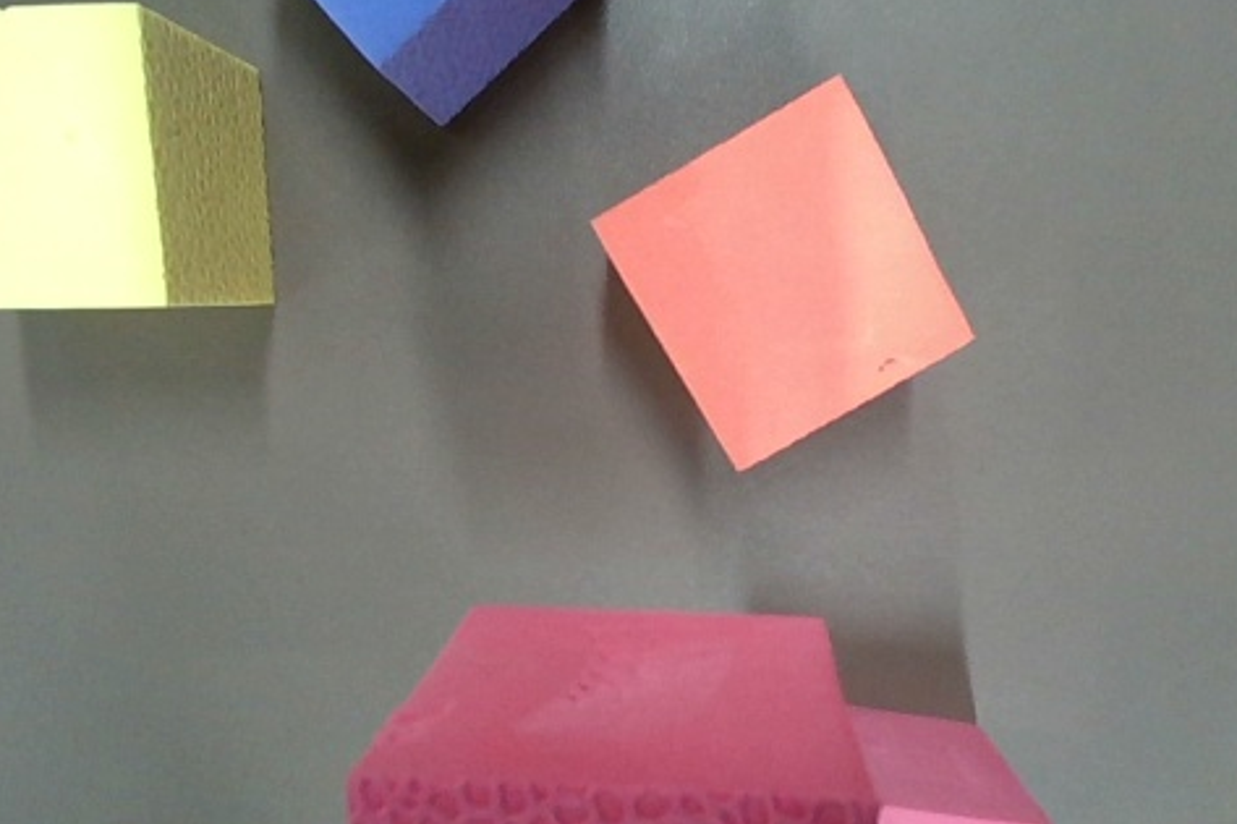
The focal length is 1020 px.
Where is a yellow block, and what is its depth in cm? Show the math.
Position in the image: (53, 155)
Opposite edges: (56, 6), (62, 307)
Apparent size = sqrt((62 - 56)^2 + (307 - 6)^2) = 301 px
True size ≈ 6.0 cm
Depth = focal length * true size / apparent size = 1020 * 6.0 / 301 = 20.3 cm
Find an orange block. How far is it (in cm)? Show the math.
Position in the image: (785, 281)
Opposite edges: (715, 149), (862, 403)
Apparent size = sqrt((862 - 715)^2 + (403 - 149)^2) = 293 px
True size ≈ 6.1 cm
Depth = focal length * true size / apparent size = 1020 * 6.1 / 293 = 21.2 cm
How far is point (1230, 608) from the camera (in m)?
0.288
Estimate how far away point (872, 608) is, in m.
0.286
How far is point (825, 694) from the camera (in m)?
0.139
